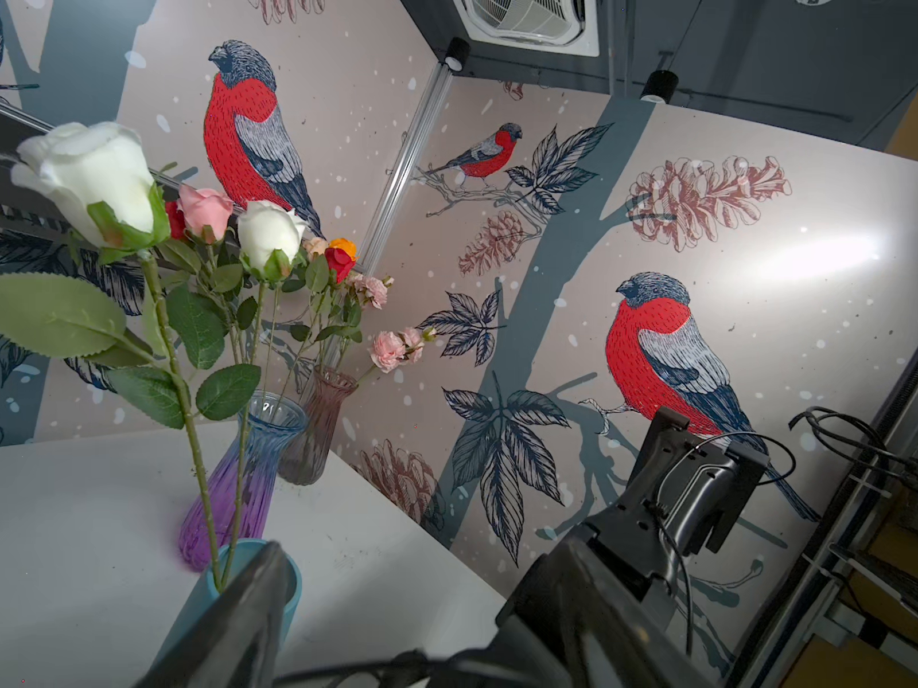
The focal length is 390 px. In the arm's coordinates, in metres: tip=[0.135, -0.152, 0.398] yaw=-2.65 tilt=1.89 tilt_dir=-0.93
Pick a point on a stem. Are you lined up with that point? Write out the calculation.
Stem: at (182, 399)
Spot straight below the gripper: below the picture
Error right in the picture ≈ -0.130 m
Error up in the picture ≈ 0.145 m
Picture right, in the arm's axes = (cos(yaw), sin(yaw)) = (cos(-2.65), sin(-2.65)) = (-0.882, -0.472)
Picture up, in the arm's axes = (-sin(yaw), cos(yaw)) = (0.472, -0.882)
Move = error right * picture right + error up * picture up = -0.130 * (-0.882, -0.472) + 0.145 * (0.472, -0.882) = (0.183, -0.067) m
Target = tip + move = (0.135, -0.152) + (0.183, -0.067) = (0.318, -0.219) m
Length of the move = sqrt(0.183^2 + (-0.067)^2) = 0.195 m
Lined up (within 0.02 m)? 0.195 >= 0.02, so no
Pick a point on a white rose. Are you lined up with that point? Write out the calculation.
White rose: at (83, 165)
Spot straight below the gripper: below the picture
Error right in the picture ≈ -0.183 m
Error up in the picture ≈ 0.095 m
Picture right, in the arm's axes = (cos(yaw), sin(yaw)) = (cos(-2.65), sin(-2.65)) = (-0.882, -0.472)
Picture up, in the arm's axes = (-sin(yaw), cos(yaw)) = (0.472, -0.882)
Move = error right * picture right + error up * picture up = -0.183 * (-0.882, -0.472) + 0.095 * (0.472, -0.882) = (0.206, 0.003) m
Target = tip + move = (0.135, -0.152) + (0.206, 0.003) = (0.341, -0.149) m
Length of the move = sqrt(0.206^2 + 0.003^2) = 0.206 m
Lined up (within 0.02 m)? 0.206 >= 0.02, so no
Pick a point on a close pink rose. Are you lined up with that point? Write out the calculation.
Close pink rose: at (205, 206)
Spot straight below the gripper: below the picture
Error right in the picture ≈ -0.271 m
Error up in the picture ≈ 0.355 m
Picture right, in the arm's axes = (cos(yaw), sin(yaw)) = (cos(-2.65), sin(-2.65)) = (-0.882, -0.472)
Picture up, in the arm's axes = (-sin(yaw), cos(yaw)) = (0.472, -0.882)
Move = error right * picture right + error up * picture up = -0.271 * (-0.882, -0.472) + 0.355 * (0.472, -0.882) = (0.407, -0.185) m
Target = tip + move = (0.135, -0.152) + (0.407, -0.185) = (0.542, -0.337) m
Length of the move = sqrt(0.407^2 + (-0.185)^2) = 0.447 m
Lined up (within 0.02 m)? 0.447 >= 0.02, so no
